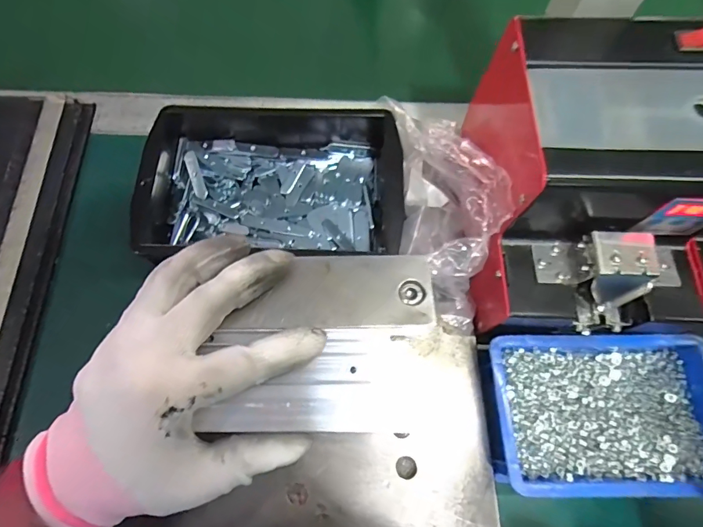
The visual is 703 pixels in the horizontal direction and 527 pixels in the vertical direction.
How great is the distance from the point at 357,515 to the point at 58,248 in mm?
330

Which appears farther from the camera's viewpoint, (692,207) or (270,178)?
(270,178)

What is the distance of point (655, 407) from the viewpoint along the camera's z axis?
0.307 m

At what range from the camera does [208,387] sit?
182mm

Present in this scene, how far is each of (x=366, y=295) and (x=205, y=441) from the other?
0.108 metres

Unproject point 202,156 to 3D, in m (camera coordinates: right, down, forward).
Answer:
(-0.132, -0.094, 0.360)

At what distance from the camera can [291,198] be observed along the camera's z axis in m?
0.378

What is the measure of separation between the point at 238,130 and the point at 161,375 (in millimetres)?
260

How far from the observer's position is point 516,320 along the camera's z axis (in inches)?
11.90

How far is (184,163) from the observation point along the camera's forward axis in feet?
1.178

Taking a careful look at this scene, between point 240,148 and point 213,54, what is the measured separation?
1.083 m

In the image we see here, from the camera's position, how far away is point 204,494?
0.631 feet

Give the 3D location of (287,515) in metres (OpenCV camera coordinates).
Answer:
(-0.043, 0.165, 0.275)

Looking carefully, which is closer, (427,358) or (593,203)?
(593,203)

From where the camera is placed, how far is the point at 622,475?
0.934 feet

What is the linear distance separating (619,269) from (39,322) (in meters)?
0.431

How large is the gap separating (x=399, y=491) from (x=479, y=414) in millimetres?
77

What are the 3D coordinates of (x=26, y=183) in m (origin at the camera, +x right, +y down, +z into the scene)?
(-0.302, -0.074, 0.366)

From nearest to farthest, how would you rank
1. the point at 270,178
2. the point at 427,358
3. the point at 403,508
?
the point at 403,508 → the point at 427,358 → the point at 270,178

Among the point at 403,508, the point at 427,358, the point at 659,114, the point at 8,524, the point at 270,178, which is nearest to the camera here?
the point at 8,524

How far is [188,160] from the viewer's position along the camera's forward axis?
36.3cm

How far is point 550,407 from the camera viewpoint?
303 mm
